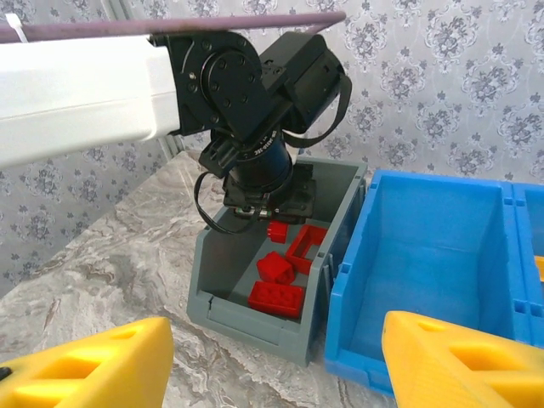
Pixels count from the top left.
Should the gripper move to the right or to the left in order to pull away from the grey container at (x=225, y=274)?
[A] left
[B] right
-> [B]
Hey, if I nudge the gripper 53 cm forward, are the fingertips going to end up past the grey container at (x=225, y=274)?
[A] No
[B] Yes
-> [B]
Does the red lego at (x=274, y=269) fall outside a 20 cm radius around the gripper's fingertips?
[A] No
[B] Yes
-> [B]
